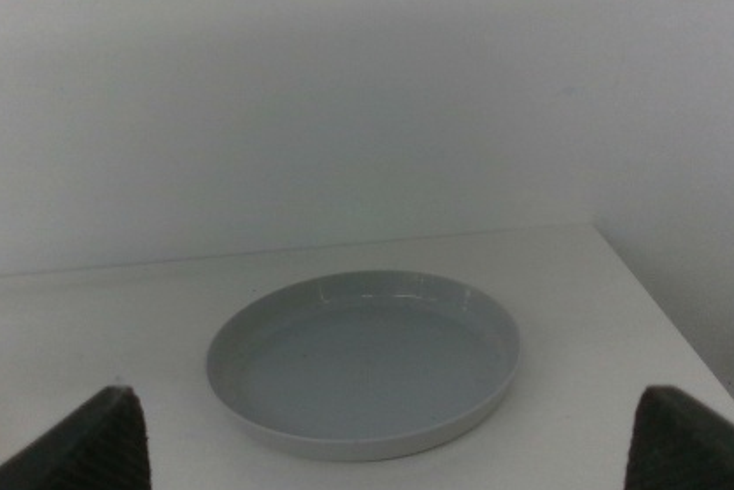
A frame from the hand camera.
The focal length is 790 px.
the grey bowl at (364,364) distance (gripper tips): 14.5 inches
